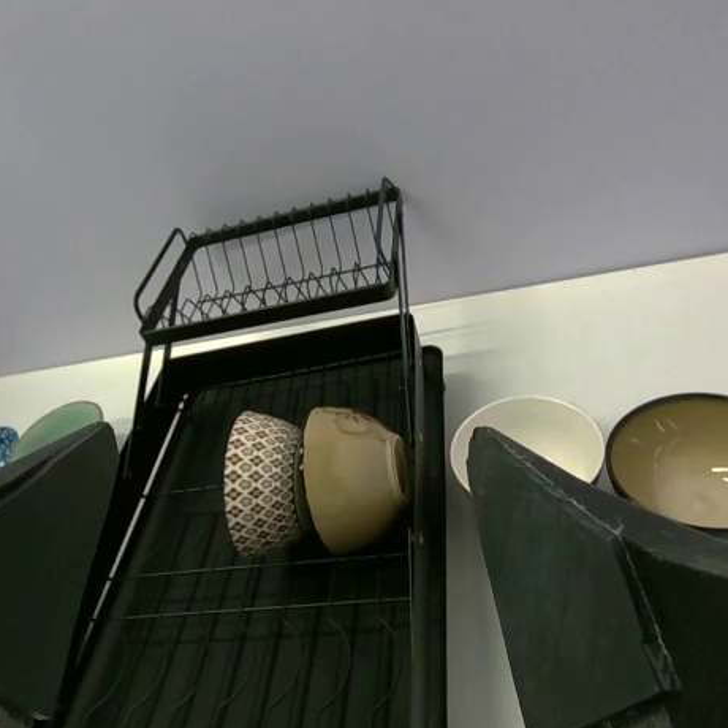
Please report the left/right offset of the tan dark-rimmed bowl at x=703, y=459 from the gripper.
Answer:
right by 29.6 centimeters
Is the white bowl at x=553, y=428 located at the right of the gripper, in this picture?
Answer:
yes
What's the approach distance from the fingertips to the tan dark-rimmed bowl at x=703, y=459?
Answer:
15.9 centimeters
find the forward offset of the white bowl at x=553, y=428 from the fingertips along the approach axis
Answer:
21.0 centimeters
